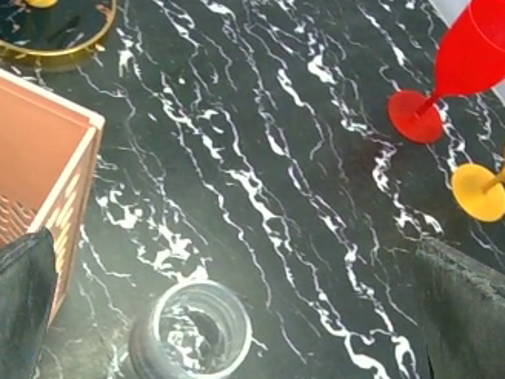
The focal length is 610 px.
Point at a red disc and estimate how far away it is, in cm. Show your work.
Pixel: (425, 128)
Edge pixels: (394, 95), (438, 140)
Span in the image = sqrt((438 - 394)^2 + (140 - 95)^2) = 63 px
Actual span ≈ 7.5 cm
Depth = focal length * actual span / span in the image = 610 * 7.5 / 63 = 72.6 cm
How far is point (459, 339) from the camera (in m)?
0.115
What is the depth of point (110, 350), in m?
0.498
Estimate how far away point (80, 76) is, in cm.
61.2
